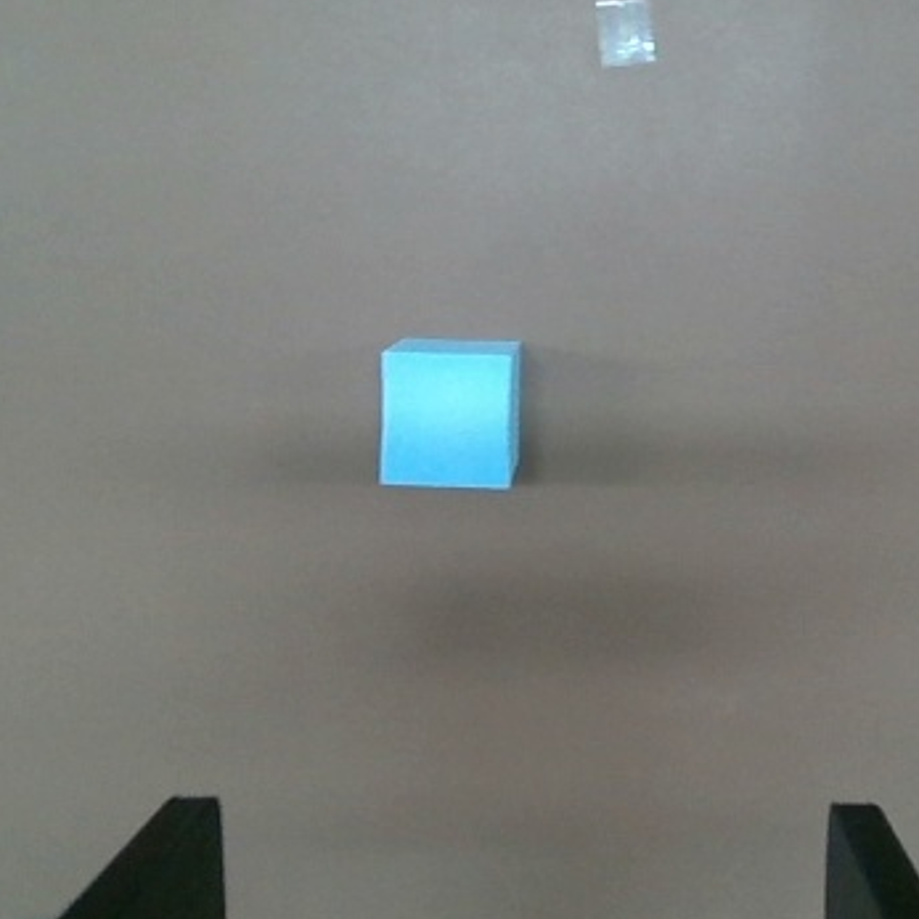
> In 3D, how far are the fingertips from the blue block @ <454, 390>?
About 12.1in straight-line.
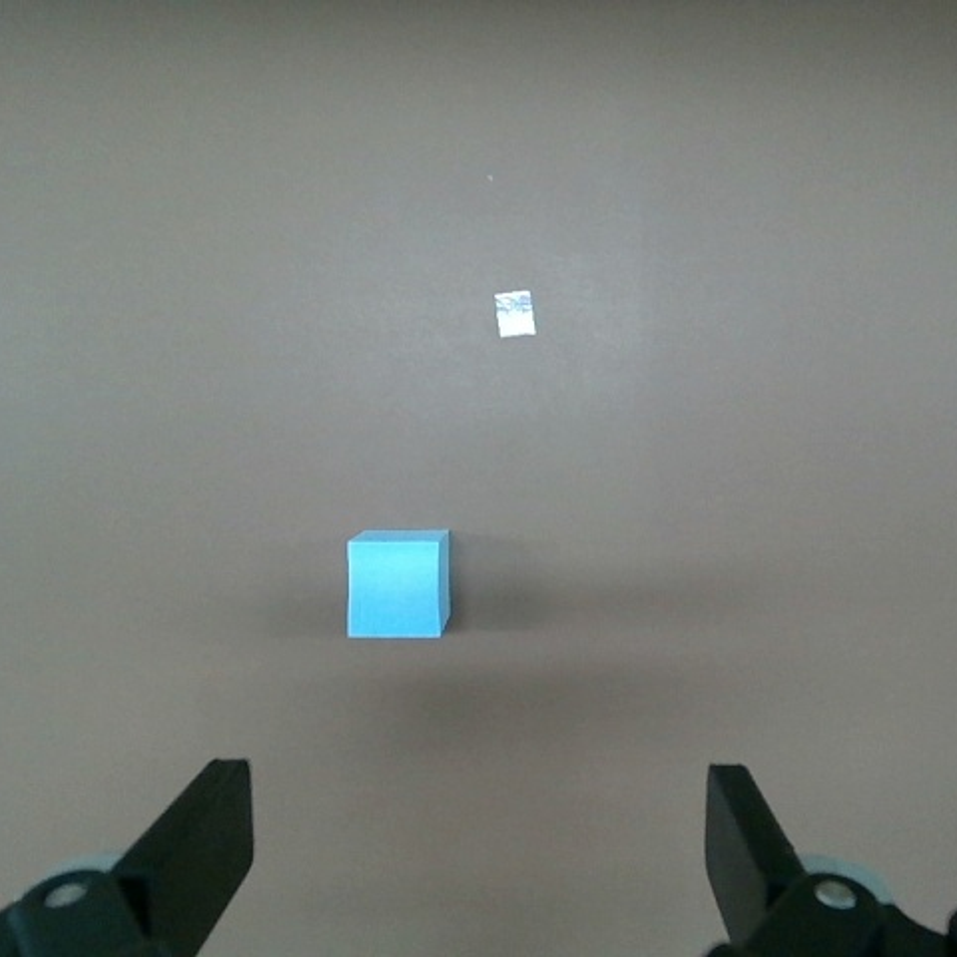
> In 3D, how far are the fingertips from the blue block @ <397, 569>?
About 12.9in straight-line.
